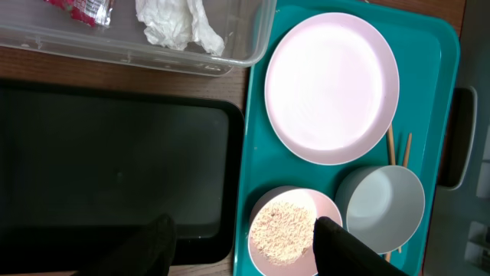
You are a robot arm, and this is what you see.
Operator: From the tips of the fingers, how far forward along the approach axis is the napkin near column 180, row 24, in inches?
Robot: 7.9 inches
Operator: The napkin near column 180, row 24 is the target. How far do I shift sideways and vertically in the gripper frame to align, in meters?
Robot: 0.065 meters to the left and 0.066 meters up
